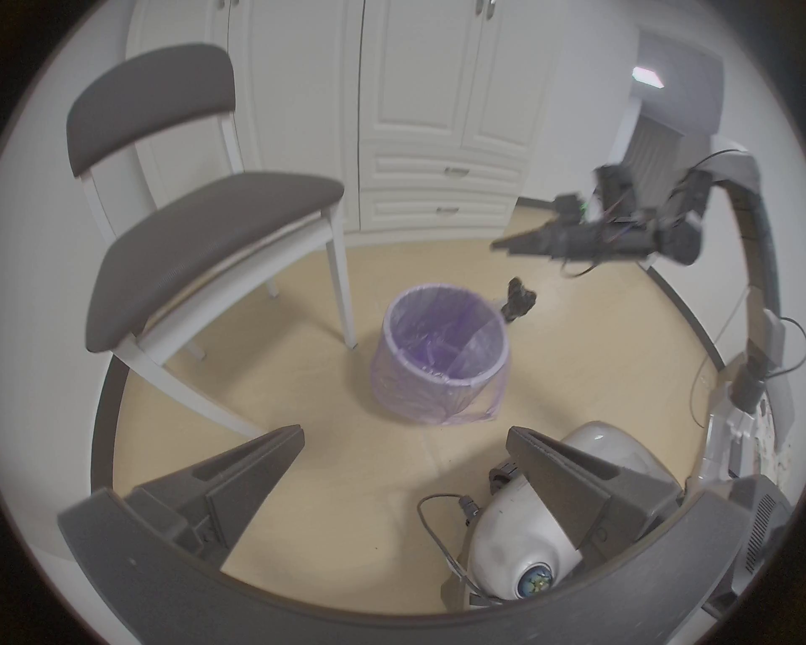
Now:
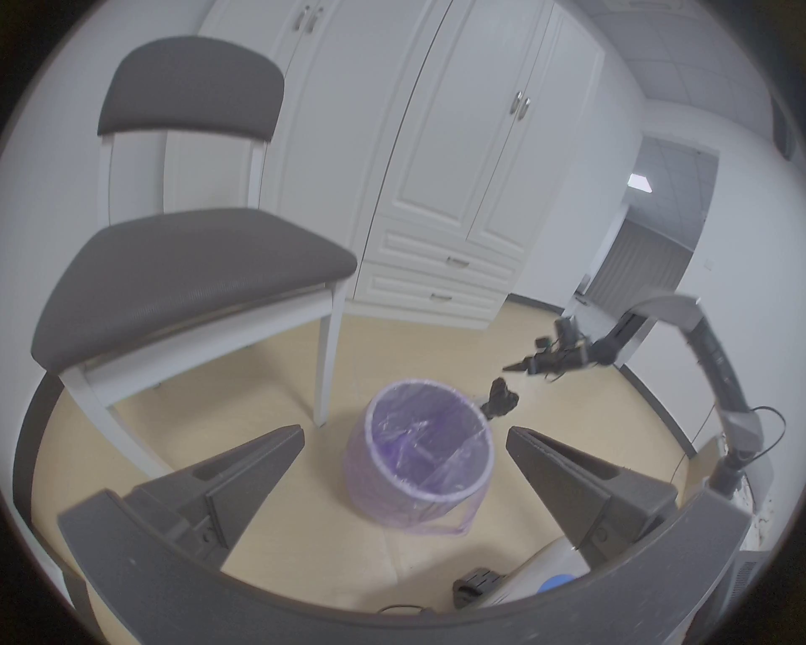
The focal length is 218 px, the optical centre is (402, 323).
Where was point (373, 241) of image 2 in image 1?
[365, 169]
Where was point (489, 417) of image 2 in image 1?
[509, 318]
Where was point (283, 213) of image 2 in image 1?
[269, 168]
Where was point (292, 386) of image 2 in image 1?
[321, 321]
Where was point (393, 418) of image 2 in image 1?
[415, 324]
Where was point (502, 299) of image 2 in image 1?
[512, 203]
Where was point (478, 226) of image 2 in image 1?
[471, 130]
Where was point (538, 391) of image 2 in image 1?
[559, 291]
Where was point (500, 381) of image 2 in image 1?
[516, 280]
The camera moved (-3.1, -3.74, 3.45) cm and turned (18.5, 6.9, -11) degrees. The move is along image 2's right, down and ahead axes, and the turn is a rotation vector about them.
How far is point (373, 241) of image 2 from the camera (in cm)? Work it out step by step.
Match in image 1: (365, 169)
Lens distortion: too large to triangulate
Depth: about 77.9 cm
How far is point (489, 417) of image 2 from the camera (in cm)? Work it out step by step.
Match in image 1: (509, 318)
Lens distortion: too large to triangulate
Depth: about 66.8 cm
